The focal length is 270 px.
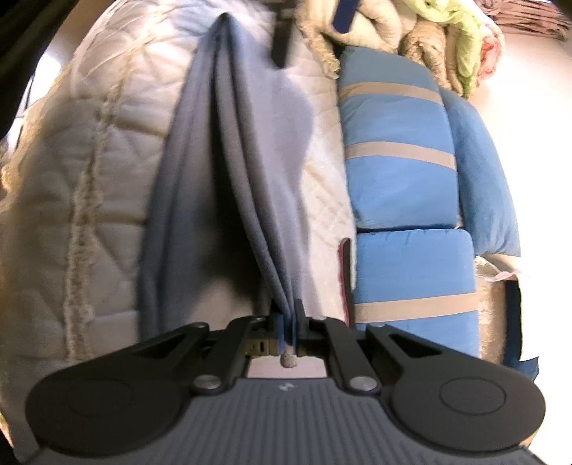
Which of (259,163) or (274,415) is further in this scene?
(259,163)

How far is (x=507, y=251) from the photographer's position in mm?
664

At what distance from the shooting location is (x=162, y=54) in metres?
0.141

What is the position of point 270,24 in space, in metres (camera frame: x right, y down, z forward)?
(-0.020, -0.331, 0.303)

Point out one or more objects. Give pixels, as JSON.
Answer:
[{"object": "grey-blue garment", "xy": [228, 171]}]

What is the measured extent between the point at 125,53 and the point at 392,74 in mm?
760

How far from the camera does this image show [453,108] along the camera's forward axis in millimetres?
688

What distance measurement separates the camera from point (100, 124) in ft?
0.365

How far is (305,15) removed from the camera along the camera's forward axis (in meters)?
0.482

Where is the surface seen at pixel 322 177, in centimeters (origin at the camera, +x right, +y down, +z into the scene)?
(6.0, -10.3, 41.2)

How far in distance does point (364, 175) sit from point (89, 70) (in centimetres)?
60.3

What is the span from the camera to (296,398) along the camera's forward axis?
5.1 centimetres

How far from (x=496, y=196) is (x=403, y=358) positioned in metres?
0.845

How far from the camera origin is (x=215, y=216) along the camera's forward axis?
0.157 m

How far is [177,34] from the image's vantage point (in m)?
0.150

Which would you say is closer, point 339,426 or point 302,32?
point 339,426

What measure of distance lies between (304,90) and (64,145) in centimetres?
44.0

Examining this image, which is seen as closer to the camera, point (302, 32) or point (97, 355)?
point (97, 355)
